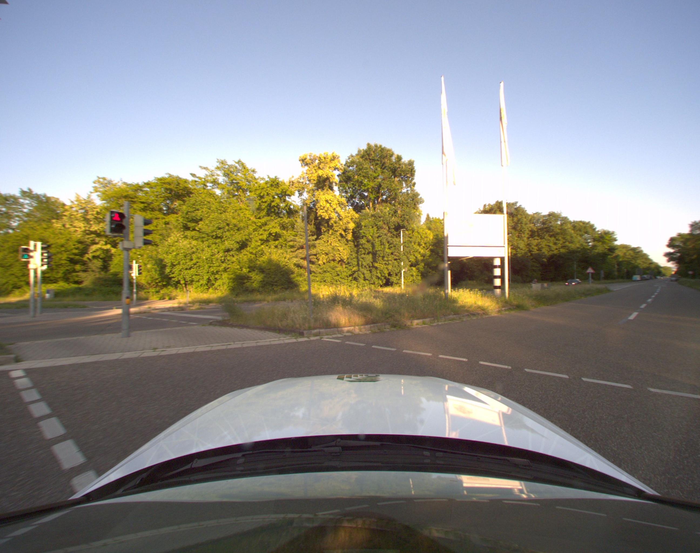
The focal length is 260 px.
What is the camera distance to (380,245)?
115ft

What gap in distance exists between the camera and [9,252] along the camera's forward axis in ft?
93.8

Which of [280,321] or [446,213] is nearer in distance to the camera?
[280,321]

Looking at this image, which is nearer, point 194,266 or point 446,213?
point 446,213

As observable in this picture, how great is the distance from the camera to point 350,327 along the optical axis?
7.27m

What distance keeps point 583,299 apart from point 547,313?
11.1 m

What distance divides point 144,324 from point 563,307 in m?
18.2

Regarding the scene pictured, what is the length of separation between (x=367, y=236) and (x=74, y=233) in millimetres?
40548

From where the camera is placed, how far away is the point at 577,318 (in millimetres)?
9509

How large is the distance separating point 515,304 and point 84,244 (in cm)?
4993

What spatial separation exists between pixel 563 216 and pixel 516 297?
7364 centimetres

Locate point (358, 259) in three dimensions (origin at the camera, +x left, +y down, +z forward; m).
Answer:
(-0.50, -1.96, 34.02)

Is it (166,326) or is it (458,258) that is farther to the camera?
(458,258)

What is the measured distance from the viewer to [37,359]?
4883 millimetres

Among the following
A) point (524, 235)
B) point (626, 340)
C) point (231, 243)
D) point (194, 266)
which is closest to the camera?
point (626, 340)

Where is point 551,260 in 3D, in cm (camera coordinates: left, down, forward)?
(-5358, -382, 7147)

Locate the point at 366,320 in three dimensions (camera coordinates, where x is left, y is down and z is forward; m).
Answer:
(-0.33, 1.34, 7.85)

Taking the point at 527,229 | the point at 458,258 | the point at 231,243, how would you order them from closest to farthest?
the point at 458,258
the point at 231,243
the point at 527,229

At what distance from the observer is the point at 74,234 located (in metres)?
35.5

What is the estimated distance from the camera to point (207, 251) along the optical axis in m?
26.1

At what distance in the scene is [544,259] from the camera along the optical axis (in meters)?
64.6

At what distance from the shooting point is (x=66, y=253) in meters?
31.9

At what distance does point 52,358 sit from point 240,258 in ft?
83.8
